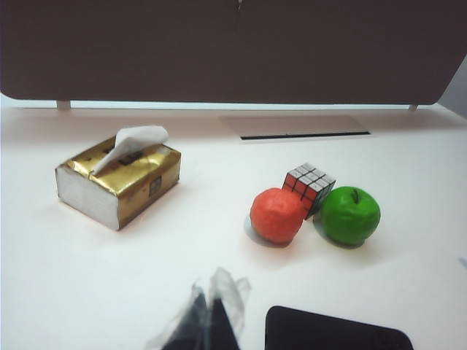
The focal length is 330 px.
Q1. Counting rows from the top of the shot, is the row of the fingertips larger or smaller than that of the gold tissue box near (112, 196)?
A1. The row number is larger for the fingertips.

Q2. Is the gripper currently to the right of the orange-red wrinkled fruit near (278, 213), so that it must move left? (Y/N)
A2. N

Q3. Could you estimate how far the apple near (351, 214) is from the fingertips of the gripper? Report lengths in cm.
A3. 38.7 centimetres from the fingertips.

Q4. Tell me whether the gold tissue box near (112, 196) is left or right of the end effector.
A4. Looks like left.

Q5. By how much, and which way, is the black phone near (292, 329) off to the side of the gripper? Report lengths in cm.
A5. 6.3 centimetres to the right, approximately.

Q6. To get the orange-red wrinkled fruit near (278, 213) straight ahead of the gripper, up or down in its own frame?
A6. Move the gripper down.

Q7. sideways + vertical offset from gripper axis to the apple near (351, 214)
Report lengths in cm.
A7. It's 15.7 centimetres to the right and 18.3 centimetres down in the gripper's frame.

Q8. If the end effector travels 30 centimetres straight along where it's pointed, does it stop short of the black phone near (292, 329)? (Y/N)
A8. N

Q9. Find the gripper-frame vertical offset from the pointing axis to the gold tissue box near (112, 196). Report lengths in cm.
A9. Move the gripper 13.1 centimetres down.

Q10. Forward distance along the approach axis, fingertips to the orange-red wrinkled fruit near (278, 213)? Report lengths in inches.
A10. 11.0 inches more.

